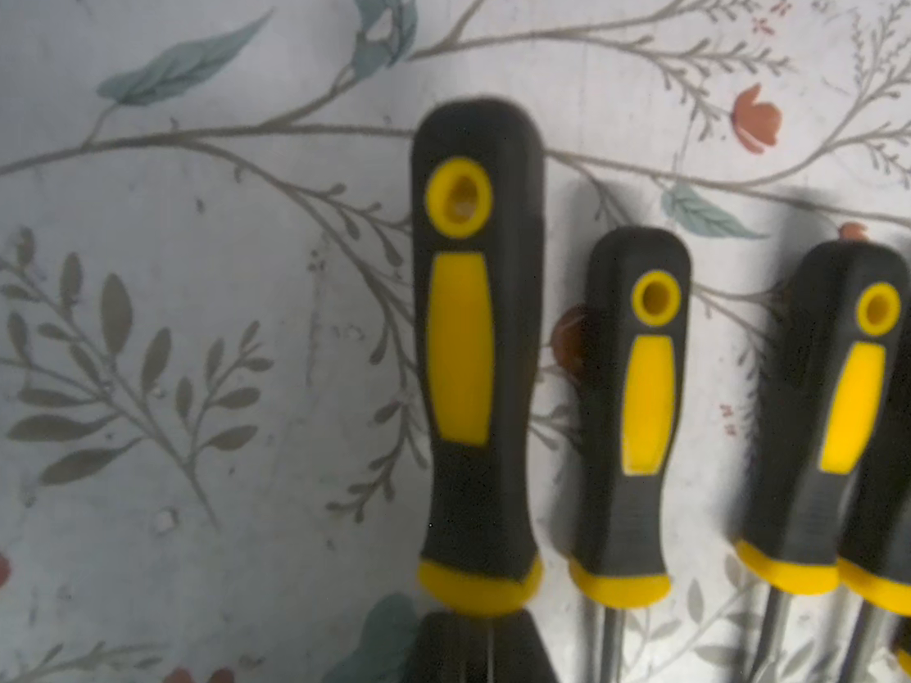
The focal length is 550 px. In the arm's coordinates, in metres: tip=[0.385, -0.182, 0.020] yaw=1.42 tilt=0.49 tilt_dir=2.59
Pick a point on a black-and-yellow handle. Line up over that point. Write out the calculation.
Black-and-yellow handle: pixel (636, 283)
Where the gripper would land: (468, 637)
Error right in the image ~ 0.026 m
Error up in the image ~ 0.057 m
Image right, in the arm's axes = (cos(yaw), sin(yaw)) = (cos(1.42), sin(1.42)) = (0.150, 0.989)
Image up, in the arm's axes = (-sin(yaw), cos(yaw)) = (-0.989, 0.150)
Move = error right * image right + error up * image up = 0.026 * (0.150, 0.989) + 0.057 * (-0.989, 0.150) = (-0.052, 0.034) m
Goal = tip + move = (0.385, -0.182) + (-0.052, 0.034) = (0.333, -0.148) m
Length of the move = sqrt((-0.052)**2 + 0.034**2) = 0.062 m
Lined up already (within 0.02 m)? 0.062 >= 0.02, so no
